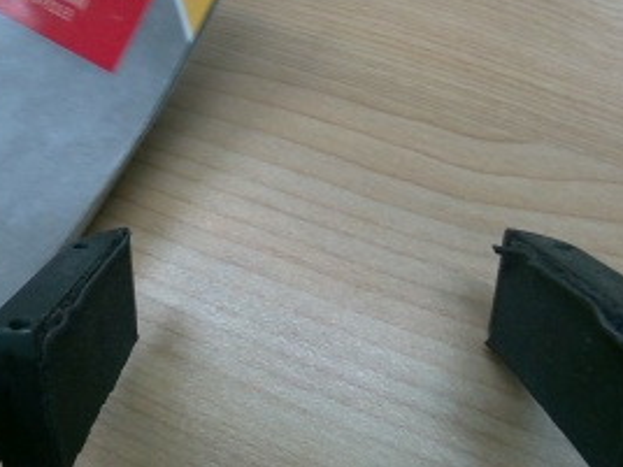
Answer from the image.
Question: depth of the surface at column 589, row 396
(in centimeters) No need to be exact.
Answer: 7 centimeters

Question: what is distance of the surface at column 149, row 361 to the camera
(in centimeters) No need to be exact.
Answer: 11 centimeters

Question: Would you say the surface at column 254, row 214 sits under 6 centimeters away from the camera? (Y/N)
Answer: N

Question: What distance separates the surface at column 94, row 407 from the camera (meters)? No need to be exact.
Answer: 0.07 meters

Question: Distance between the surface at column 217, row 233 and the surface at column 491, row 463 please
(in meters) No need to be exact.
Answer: 0.08 meters

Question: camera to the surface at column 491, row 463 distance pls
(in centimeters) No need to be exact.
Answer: 10 centimeters

